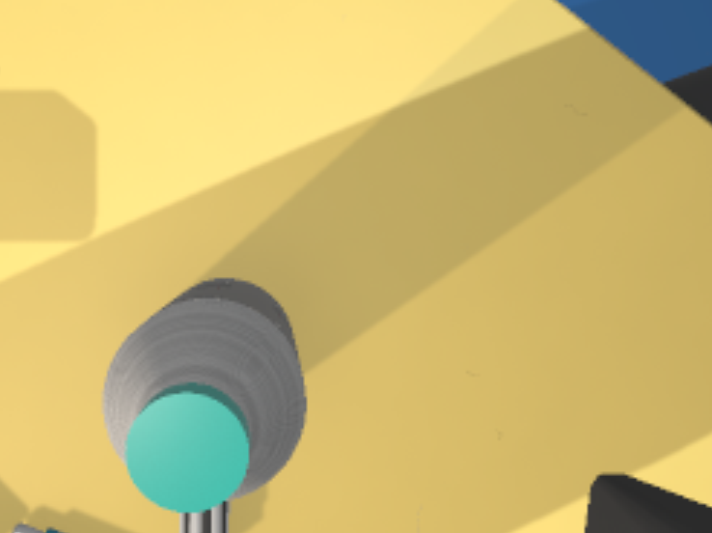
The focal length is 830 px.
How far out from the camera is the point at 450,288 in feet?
1.265

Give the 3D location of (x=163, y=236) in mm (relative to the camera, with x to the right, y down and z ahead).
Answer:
(-87, -13, 371)

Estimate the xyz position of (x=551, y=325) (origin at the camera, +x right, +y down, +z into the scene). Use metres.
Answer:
(0.089, 0.028, 0.391)

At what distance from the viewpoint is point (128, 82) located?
1.203ft

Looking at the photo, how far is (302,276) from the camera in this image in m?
0.378

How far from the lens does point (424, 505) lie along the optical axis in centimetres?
38.9

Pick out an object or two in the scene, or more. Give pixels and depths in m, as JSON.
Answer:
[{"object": "bottle", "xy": [198, 421], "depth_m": 0.195}]

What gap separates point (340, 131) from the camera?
14.85 inches

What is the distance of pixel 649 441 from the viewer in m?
0.399

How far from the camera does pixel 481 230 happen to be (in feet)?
1.266

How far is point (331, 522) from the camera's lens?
38.5cm
